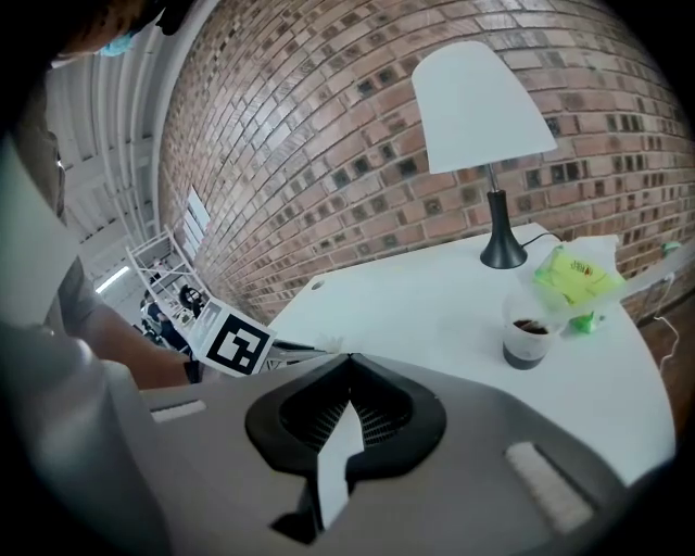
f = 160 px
(1) Tell me how far into the scene the spot at pixel (497, 289) sits, measured from the camera. (in cm)
Solution: 21.6 centimeters.
(2) Need to know the nearer one: the spot at pixel (297, 321) or the spot at pixel (469, 312).
Solution: The spot at pixel (469, 312).
(3) For this image, determine the depth of the spot at pixel (216, 303). (in cm)
Solution: 15.0 centimeters.
